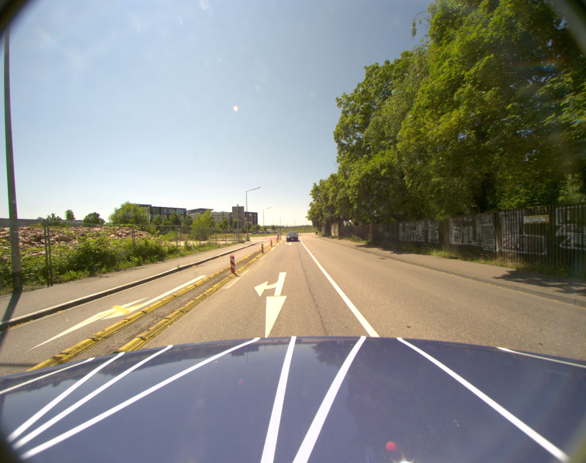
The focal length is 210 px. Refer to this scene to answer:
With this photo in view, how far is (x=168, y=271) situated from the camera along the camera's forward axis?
8.97 meters

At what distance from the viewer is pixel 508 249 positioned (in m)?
7.43

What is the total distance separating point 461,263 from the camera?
879cm

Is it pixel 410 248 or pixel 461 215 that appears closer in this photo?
pixel 461 215

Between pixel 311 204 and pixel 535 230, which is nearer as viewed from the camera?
pixel 535 230

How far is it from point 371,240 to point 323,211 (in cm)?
1678

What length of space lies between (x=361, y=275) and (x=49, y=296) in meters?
9.46

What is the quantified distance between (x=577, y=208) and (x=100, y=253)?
16.3 meters

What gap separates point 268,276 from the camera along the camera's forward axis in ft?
26.0

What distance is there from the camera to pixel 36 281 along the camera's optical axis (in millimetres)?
6315

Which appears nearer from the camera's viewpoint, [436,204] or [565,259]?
[565,259]

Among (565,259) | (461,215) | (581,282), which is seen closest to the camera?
(581,282)

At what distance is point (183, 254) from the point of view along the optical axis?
13.7m

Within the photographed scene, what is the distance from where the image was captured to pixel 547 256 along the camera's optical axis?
6335 millimetres

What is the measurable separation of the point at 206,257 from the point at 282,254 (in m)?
5.22

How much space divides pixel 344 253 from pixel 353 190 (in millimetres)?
4530

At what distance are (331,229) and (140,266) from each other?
35.8m

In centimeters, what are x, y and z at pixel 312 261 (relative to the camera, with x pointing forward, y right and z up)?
(1114, 97, -150)

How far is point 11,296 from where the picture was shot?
5441 millimetres

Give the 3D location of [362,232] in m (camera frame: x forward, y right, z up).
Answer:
(23.46, 7.78, 0.18)

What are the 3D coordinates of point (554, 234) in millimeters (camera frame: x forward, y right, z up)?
(6174, 7824, -22)

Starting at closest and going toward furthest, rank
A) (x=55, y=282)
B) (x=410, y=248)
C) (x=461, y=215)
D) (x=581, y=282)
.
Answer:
(x=581, y=282)
(x=55, y=282)
(x=461, y=215)
(x=410, y=248)

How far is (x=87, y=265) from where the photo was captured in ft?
26.2
